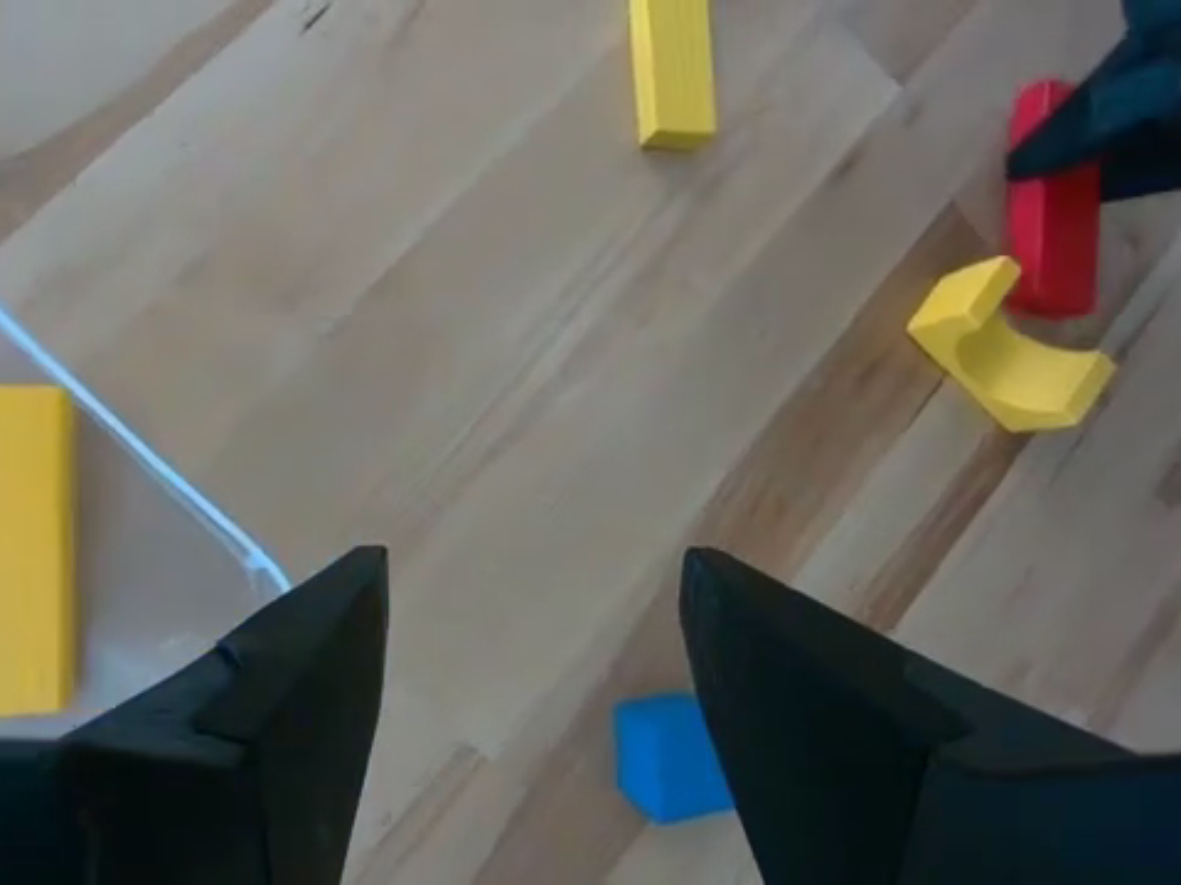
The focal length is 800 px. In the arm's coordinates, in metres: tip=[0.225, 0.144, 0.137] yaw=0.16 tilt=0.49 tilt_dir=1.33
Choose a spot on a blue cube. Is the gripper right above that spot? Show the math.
Blue cube: at (672, 755)
Spot straight below the gripper: (411, 556)
Gap right in the picture ~ 0.080 m
Gap up in the picture ~ -0.063 m
Picture right, in the arm's axes = (cos(yaw), sin(yaw)) = (cos(0.16), sin(0.16)) = (0.987, 0.159)
Picture up, in the arm's axes = (-sin(yaw), cos(yaw)) = (-0.159, 0.987)
Move = gap right * picture right + gap up * picture up = 0.080 * (0.987, 0.159) + (-0.063) * (-0.159, 0.987) = (0.089, -0.049) m
Target = tip + move = (0.225, 0.144) + (0.089, -0.049) = (0.314, 0.095) m
Distance to move = sqrt(0.089**2 + (-0.049)**2) = 0.102 m
Lined up (within 0.02 m)? 0.102 >= 0.02, so no
